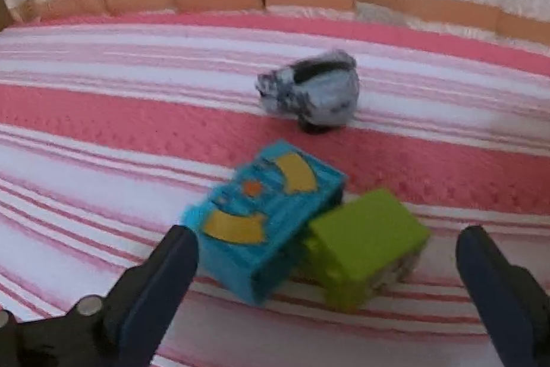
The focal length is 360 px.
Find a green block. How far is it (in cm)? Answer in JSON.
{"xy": [364, 244], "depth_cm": 13.1}
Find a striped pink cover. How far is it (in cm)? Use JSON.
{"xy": [57, 156], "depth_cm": 19.0}
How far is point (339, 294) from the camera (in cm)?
12.9
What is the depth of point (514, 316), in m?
0.069
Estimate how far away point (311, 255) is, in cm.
13.4
